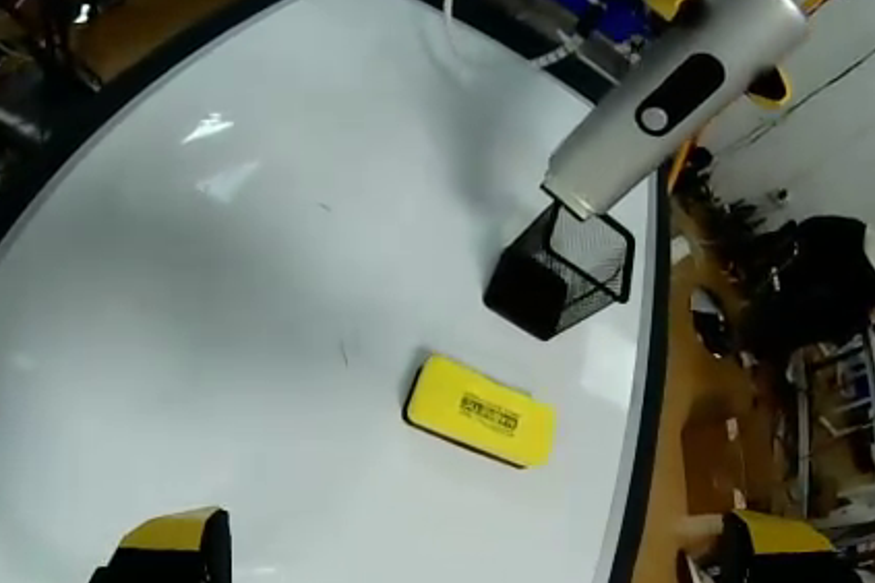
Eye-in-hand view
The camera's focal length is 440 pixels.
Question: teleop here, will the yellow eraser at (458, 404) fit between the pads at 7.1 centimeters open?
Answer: yes

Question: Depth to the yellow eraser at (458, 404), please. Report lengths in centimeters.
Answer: 30 centimeters

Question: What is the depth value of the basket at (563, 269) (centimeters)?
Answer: 31 centimeters

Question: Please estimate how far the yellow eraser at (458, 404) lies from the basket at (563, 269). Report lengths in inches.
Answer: 5 inches

